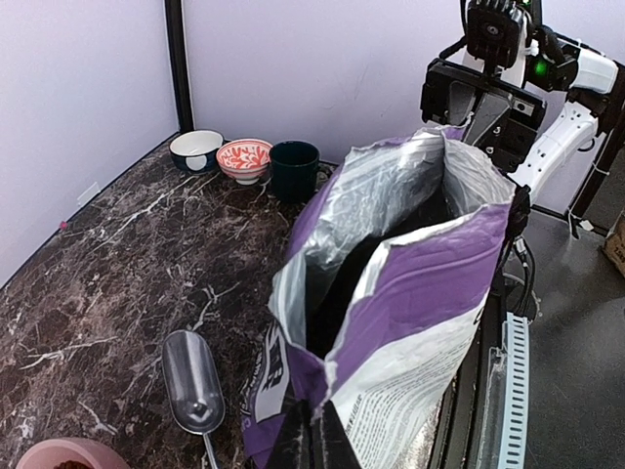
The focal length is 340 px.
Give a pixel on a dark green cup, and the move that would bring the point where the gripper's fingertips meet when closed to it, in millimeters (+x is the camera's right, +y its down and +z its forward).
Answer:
(294, 171), offset (-19, -163, 466)

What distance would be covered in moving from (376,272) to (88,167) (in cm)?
71.7

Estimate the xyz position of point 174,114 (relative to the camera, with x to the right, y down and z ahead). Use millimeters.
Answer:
(-349, -326, 817)

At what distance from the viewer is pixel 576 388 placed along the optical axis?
1.116ft

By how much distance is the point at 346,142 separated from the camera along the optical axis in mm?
744

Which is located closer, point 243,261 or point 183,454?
point 183,454

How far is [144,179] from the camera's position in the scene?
654 mm

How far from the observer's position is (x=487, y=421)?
1.068 feet

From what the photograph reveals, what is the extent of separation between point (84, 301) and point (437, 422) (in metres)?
0.516

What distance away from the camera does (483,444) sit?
1.001 feet

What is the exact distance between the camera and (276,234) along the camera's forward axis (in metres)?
0.549

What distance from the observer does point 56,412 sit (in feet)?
0.994

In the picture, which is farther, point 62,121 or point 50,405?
point 62,121

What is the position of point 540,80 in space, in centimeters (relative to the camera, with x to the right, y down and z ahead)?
(24.2, -15.9, 25.8)

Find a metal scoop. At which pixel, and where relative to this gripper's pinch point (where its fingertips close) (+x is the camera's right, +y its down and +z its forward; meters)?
(192, 382), offset (-0.122, 0.103, 0.232)

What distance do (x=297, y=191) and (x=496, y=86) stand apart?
1.363 feet

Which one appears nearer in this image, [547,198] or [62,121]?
[62,121]

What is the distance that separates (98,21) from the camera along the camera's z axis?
48.5cm

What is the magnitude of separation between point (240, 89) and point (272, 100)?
3.50 inches
